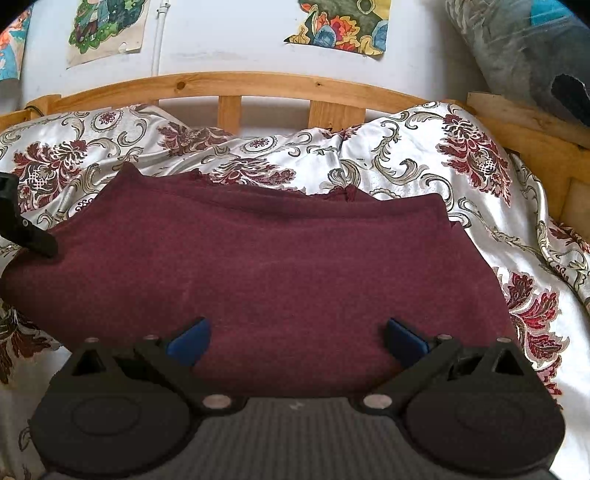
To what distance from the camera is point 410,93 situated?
545mm

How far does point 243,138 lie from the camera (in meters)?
0.496

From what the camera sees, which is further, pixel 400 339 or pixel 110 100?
pixel 110 100

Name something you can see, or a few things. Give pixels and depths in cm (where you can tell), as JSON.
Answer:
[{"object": "floral satin bedspread", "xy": [424, 173], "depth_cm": 33.3}, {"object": "maroon garment", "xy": [280, 269]}, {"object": "wooden bed rail", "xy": [228, 84], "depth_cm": 46.1}]

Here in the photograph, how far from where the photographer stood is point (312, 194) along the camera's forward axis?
1.035 ft

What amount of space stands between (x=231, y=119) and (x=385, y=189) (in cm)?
35.7

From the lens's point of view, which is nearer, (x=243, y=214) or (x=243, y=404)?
(x=243, y=404)

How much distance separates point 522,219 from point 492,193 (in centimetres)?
5.9

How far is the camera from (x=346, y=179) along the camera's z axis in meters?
0.339

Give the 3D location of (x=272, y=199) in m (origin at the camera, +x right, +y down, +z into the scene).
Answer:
(-0.027, -0.061, 0.285)

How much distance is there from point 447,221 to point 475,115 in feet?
1.546

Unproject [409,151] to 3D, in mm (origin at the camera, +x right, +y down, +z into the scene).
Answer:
(168, -160, 369)

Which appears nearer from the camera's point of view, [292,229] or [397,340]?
[397,340]

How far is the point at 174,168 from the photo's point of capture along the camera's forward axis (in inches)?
14.01

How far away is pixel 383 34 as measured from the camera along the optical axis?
468 mm

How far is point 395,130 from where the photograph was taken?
0.417 metres

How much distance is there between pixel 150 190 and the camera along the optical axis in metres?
0.286

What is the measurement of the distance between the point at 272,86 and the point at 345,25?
0.252 metres
